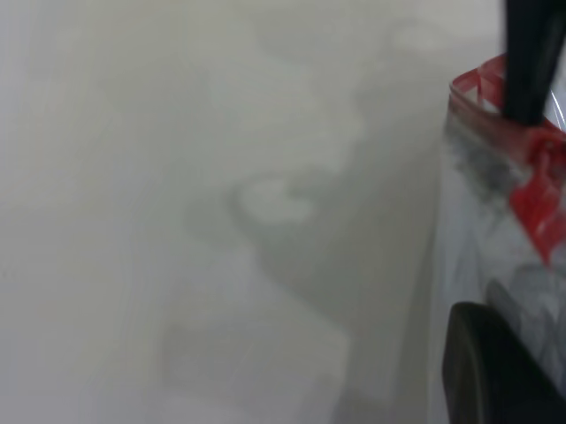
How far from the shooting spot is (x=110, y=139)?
0.282 metres

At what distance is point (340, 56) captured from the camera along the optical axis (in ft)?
1.080

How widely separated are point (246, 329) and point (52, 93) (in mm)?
176

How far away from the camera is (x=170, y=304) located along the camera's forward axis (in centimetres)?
23.0

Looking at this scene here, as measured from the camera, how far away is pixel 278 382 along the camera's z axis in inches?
8.39

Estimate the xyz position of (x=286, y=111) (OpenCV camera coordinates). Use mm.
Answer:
(-1, -59, 300)

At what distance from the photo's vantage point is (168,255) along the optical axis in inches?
9.58

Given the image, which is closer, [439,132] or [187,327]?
[187,327]

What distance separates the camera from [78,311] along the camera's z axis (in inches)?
8.91

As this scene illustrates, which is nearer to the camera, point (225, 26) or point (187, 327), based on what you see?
point (187, 327)

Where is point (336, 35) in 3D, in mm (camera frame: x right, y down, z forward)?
(30, -115, 340)

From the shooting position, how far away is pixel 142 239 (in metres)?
0.248

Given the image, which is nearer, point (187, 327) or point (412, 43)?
point (187, 327)

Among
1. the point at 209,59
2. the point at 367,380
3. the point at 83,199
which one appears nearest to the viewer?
the point at 367,380

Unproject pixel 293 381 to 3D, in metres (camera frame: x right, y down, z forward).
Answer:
(0.002, 0.064, 0.214)

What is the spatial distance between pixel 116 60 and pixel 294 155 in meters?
0.124

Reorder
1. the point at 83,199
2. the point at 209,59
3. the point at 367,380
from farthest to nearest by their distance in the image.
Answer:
the point at 209,59
the point at 83,199
the point at 367,380

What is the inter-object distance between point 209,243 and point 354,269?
0.220ft

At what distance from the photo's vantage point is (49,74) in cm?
30.7

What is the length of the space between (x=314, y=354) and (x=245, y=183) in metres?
0.094

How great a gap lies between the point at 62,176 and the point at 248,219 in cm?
9.4

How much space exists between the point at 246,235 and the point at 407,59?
16.0 cm

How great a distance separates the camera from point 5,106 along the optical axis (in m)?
0.291
